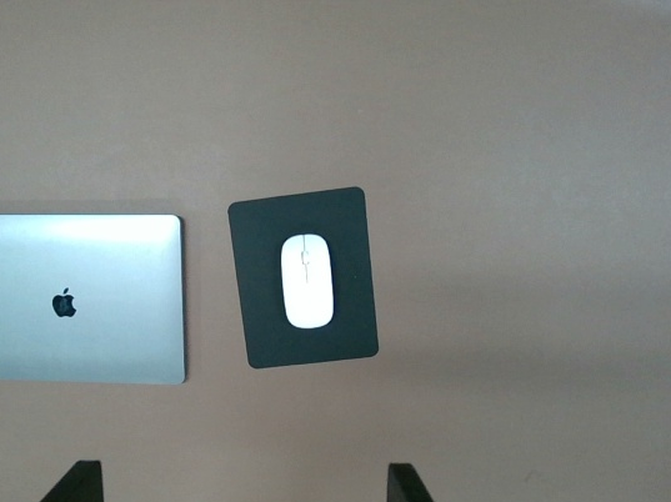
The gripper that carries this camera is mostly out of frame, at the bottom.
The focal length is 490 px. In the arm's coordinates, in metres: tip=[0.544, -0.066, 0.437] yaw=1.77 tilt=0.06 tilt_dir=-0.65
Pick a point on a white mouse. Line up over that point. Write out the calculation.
White mouse: at (305, 252)
Where the gripper would land: (284, 308)
Error right in the picture ≈ 0.026 m
Error up in the picture ≈ 0.069 m
Picture right, in the arm's axes = (cos(yaw), sin(yaw)) = (cos(1.77), sin(1.77)) = (-0.198, 0.980)
Picture up, in the arm's axes = (-sin(yaw), cos(yaw)) = (-0.980, -0.198)
Move = error right × picture right + error up × picture up = 0.026 × (-0.198, 0.980) + 0.069 × (-0.980, -0.198) = (-0.073, 0.012) m
Goal = tip + move = (0.544, -0.066) + (-0.073, 0.012) = (0.471, -0.054) m
Length of the move = √((-0.073)² + 0.012²) = 0.074 m
Lined up before the move (within 0.02 m)? 0.074 ≥ 0.02, so no
